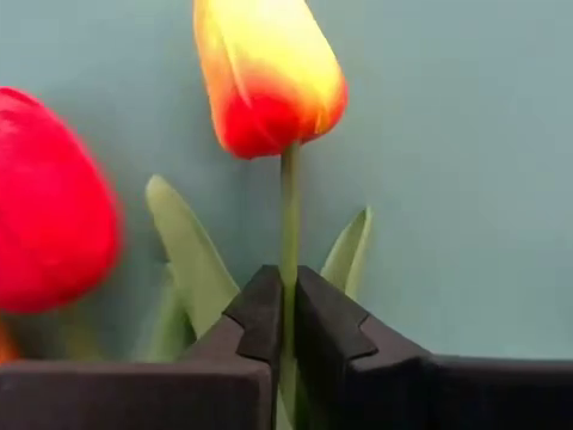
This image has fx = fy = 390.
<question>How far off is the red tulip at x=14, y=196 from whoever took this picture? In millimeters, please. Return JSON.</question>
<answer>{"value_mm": 69}</answer>
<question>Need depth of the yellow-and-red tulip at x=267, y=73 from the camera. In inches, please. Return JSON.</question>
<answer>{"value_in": 3.0}</answer>
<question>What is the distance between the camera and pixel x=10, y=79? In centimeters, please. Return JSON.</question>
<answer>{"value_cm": 9.1}</answer>
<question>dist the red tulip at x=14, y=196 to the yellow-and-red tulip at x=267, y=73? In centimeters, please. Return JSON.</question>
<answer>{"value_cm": 5.4}</answer>
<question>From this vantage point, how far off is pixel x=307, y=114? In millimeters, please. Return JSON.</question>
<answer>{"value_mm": 80}</answer>
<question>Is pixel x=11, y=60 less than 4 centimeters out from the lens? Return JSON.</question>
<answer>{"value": false}</answer>
